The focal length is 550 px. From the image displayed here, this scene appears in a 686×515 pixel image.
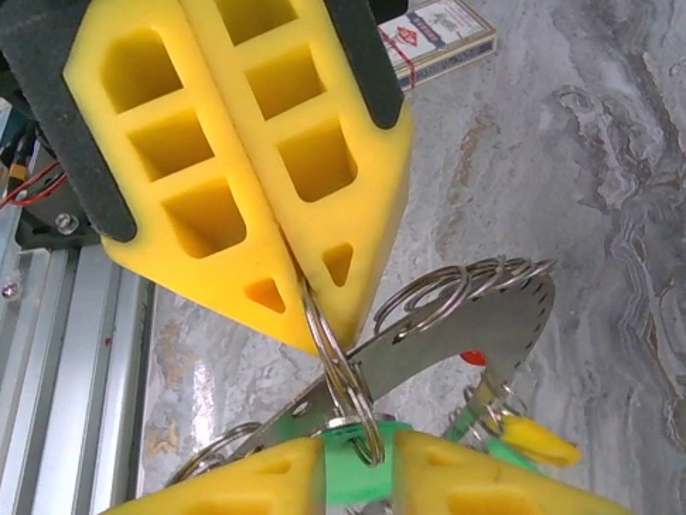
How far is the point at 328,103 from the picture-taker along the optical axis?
83mm

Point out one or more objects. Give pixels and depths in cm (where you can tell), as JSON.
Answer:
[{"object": "green key", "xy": [352, 467], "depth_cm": 11.0}, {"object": "thin silver keyring", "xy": [328, 344]}]

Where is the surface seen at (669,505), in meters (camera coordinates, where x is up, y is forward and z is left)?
(-0.107, 0.233, -0.140)

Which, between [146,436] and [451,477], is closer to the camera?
[451,477]

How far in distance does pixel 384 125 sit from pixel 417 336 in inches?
2.22

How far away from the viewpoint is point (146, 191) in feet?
0.269

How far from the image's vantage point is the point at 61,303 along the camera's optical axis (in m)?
0.328

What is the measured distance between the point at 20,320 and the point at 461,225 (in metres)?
0.263

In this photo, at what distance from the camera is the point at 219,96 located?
3.20 inches

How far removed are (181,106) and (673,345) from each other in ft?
0.900

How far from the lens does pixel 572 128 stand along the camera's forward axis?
351 mm

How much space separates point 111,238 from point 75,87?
0.074 feet

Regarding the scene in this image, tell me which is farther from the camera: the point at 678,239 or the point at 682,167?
the point at 682,167

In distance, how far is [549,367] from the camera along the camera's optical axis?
0.271 meters

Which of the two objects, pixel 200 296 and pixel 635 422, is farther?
pixel 635 422

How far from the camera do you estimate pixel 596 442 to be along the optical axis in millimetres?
251

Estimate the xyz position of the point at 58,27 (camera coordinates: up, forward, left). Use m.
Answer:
(0.033, 0.080, 0.041)

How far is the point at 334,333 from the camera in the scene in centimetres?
8.8
